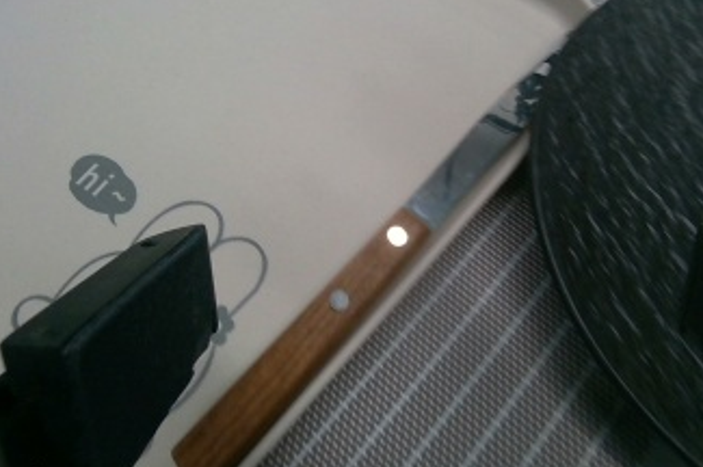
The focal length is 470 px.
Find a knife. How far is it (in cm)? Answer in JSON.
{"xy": [226, 433], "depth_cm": 13.2}
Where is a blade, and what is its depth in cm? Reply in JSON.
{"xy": [492, 135], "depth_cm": 18.0}
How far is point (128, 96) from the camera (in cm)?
19.1
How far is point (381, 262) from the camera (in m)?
0.15
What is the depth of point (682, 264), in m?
0.15
